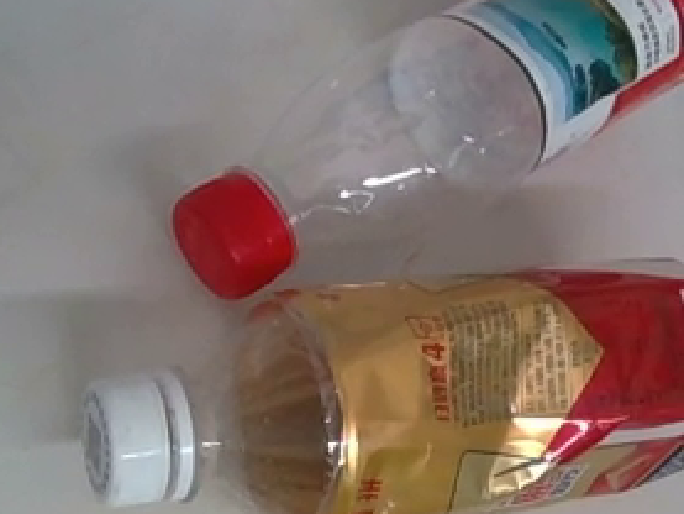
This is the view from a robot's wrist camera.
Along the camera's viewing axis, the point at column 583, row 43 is 292 millimetres out.
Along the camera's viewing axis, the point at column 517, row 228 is 343 millimetres out.
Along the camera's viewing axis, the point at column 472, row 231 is 334 millimetres out.
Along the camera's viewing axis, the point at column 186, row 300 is 279 millimetres out.
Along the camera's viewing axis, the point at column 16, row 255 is 263 millimetres out.
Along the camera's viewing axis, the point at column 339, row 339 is 227 millimetres out.
